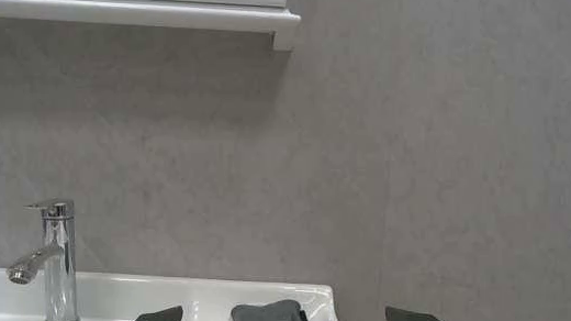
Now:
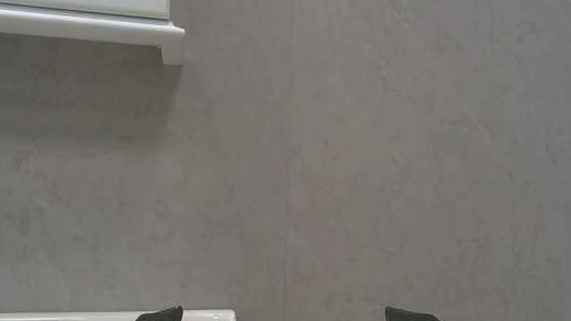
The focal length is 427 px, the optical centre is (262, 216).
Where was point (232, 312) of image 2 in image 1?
[329, 288]
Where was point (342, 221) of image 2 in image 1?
[442, 205]
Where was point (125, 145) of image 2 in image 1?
[236, 127]
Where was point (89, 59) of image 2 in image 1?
[207, 47]
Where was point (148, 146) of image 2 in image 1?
[257, 128]
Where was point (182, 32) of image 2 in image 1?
[297, 18]
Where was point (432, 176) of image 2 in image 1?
[542, 162]
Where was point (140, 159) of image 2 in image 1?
[249, 140]
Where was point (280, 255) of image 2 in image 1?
[378, 236]
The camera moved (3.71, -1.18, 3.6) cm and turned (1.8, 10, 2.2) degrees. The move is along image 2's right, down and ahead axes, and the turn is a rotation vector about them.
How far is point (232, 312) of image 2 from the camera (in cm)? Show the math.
Match in image 1: (329, 288)
Lens distortion: small
Corrected for the turn = (329, 288) rotated by (-1.8, -10, -2.2) degrees = (257, 300)
Shift in x = 257 - 232 = 25 px
Pixels from centre = 257 - 262 = -5 px
Depth = (focal length * move right - pixels from centre * move ahead) / shift = (427 * 3.71 - (-5) * 3.6) / 25 = (1584.17 - (-18)) / 25 = 1602.17 / 25 = 64.1 cm
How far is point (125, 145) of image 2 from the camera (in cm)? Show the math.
Match in image 1: (236, 127)
Lens distortion: small
Corrected for the turn = (236, 127) rotated by (-1.8, -10, -2.2) degrees = (157, 141)
Shift in x = 157 - 125 = 32 px
Pixels from centre = 157 - 262 = -105 px
Depth = (focal length * move right - pixels from centre * move ahead) / shift = (427 * 3.71 - (-105) * 3.6) / 32 = (1584.17 - (-378)) / 32 = 1962.17 / 32 = 61.3 cm
